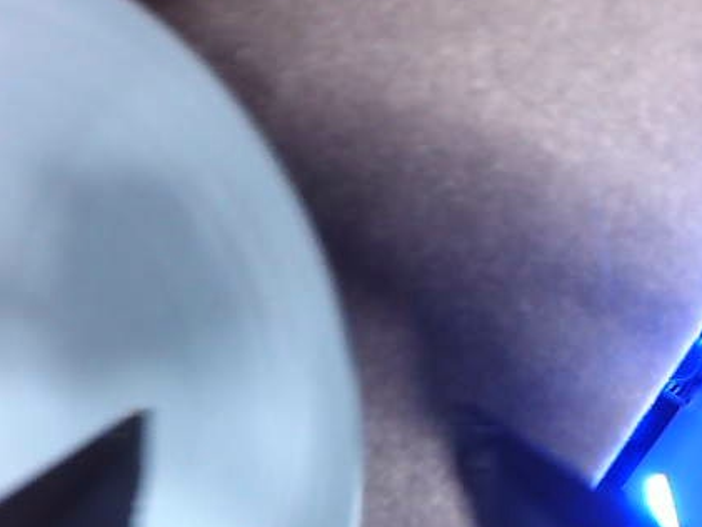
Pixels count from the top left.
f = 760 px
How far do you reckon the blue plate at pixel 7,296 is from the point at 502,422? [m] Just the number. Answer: 0.110
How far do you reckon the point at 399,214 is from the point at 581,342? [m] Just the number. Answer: 0.043
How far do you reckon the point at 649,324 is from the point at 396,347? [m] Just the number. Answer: 0.048
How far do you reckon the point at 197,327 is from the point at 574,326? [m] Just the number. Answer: 0.075
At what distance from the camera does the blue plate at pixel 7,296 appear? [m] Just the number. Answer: 0.165
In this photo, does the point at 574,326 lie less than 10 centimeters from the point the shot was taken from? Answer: no
